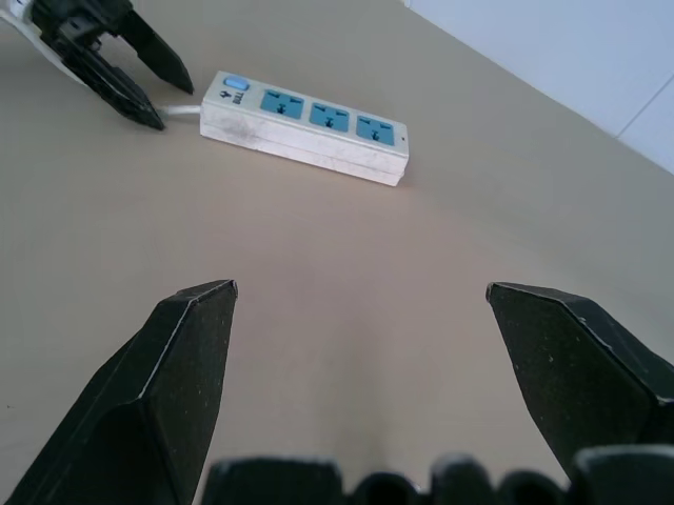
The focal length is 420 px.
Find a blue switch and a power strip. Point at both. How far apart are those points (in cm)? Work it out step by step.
Blue switch: pixel (235, 81), depth ≈ 34.8 cm
Power strip: pixel (246, 113), depth ≈ 33.2 cm
Offset across the image ≈ 3.5 cm
Depth offset = 34.8 − 33.2 = 1.6 cm
Total distance = √(offset across the image² + depth offset²) = √(3.5² + 1.6²) = 3.8 cm
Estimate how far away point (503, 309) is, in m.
0.096
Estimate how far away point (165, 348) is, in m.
0.065
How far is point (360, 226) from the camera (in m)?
0.335
